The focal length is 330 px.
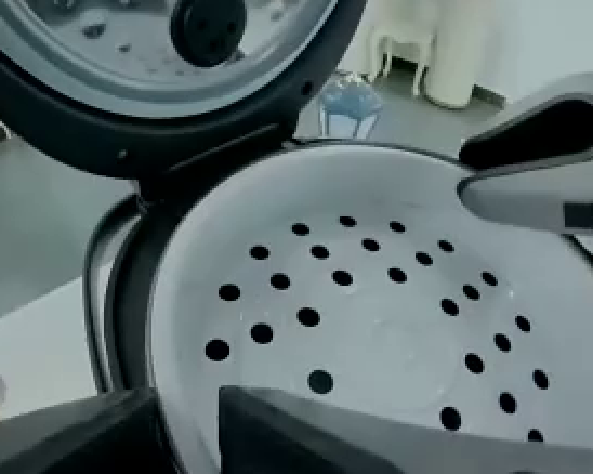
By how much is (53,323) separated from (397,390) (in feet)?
1.130

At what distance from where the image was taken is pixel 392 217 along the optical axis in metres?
0.200

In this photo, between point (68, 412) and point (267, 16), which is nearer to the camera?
point (68, 412)

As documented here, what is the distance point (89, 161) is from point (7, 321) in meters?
0.312

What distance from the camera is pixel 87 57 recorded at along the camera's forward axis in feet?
0.358

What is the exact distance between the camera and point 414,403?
0.521 ft

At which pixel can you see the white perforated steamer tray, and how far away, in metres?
(425, 310), 0.180 metres

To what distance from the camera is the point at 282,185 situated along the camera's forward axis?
0.173 m

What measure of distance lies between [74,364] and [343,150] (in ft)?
1.035

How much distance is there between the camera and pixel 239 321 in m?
0.145

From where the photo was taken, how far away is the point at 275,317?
0.501 ft

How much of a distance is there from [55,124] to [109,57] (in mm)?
41

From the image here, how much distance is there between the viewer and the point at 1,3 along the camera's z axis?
6.7cm

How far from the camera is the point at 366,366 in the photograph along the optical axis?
0.519ft

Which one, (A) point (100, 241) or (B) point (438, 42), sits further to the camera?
(B) point (438, 42)

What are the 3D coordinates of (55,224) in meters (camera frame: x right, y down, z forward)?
(-0.951, -0.052, 1.065)

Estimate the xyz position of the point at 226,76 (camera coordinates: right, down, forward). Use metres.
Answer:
(-0.036, -0.093, 0.176)

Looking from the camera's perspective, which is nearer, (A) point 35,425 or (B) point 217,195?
(A) point 35,425
